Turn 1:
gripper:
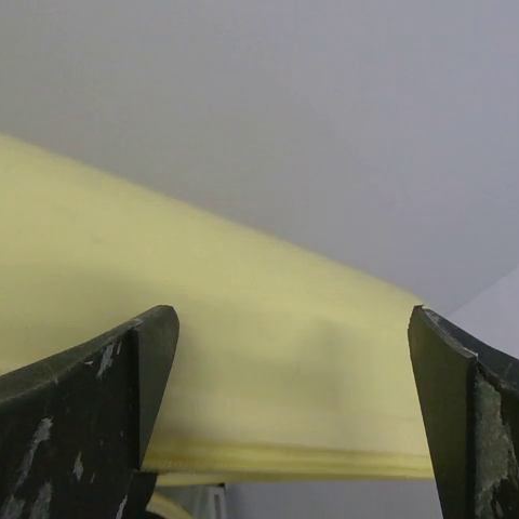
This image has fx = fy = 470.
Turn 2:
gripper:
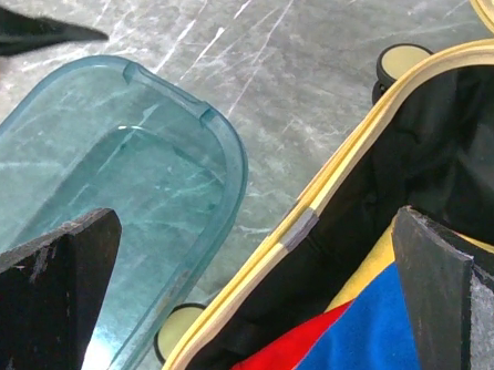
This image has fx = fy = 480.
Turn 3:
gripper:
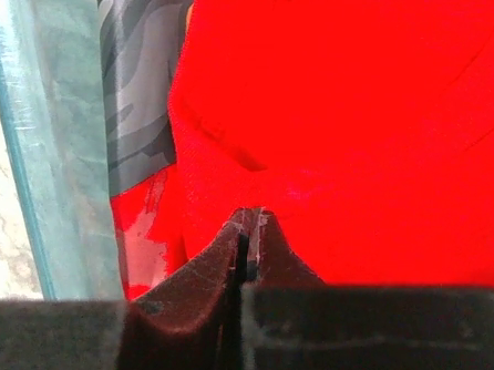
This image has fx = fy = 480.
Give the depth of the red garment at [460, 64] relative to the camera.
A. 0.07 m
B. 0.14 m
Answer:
B
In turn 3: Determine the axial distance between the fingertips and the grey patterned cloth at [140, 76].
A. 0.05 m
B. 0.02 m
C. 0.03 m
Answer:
C
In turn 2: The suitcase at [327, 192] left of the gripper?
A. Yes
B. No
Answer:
B
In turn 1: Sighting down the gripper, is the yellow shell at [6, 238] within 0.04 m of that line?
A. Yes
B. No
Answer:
B
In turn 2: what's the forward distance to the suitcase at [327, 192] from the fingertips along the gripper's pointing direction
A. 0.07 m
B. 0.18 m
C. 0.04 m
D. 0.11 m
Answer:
D
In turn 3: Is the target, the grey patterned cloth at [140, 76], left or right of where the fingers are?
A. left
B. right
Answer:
A
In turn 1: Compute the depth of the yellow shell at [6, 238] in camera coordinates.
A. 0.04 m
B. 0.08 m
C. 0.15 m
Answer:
C
